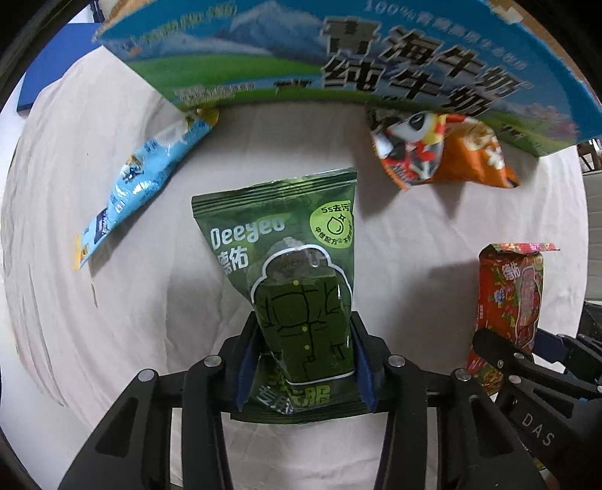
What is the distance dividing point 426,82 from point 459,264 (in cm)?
11.7

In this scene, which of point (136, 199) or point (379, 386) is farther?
point (136, 199)

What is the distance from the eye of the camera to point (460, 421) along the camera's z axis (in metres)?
0.042

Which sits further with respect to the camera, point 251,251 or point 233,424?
point 233,424

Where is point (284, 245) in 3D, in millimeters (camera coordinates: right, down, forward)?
(-8, -3, 92)

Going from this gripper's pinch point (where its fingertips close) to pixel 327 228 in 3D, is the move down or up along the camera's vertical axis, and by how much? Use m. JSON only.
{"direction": "up", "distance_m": 0.046}

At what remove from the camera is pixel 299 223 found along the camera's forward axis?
95 millimetres

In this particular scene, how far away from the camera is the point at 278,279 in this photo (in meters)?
0.086

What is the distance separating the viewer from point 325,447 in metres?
0.129

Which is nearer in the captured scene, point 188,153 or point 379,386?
point 379,386

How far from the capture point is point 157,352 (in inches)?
5.31

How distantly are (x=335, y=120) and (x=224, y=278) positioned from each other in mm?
121

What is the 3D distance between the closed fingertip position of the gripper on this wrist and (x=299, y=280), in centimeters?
5.3

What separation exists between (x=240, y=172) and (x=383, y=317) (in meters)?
0.123

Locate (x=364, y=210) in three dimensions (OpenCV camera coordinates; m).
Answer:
(0.034, -0.025, 0.128)

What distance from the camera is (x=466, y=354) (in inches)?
4.99

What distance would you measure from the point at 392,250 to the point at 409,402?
0.090 meters

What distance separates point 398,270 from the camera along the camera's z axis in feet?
0.417

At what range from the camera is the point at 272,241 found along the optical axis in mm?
93

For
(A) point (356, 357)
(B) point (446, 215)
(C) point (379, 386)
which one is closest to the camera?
(C) point (379, 386)

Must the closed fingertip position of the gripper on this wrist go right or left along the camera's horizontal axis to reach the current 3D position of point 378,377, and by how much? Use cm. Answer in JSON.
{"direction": "right", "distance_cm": 2.5}

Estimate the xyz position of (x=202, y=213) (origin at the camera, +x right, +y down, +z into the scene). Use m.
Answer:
(-0.046, -0.018, 0.095)

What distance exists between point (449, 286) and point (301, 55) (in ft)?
0.531

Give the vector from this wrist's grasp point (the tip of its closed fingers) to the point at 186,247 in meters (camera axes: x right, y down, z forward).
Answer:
(-0.075, -0.039, 0.003)

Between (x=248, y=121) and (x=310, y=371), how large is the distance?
0.149 m

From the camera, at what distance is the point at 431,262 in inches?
4.96

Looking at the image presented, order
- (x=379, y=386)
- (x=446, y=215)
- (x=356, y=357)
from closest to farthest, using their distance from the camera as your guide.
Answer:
(x=379, y=386)
(x=356, y=357)
(x=446, y=215)
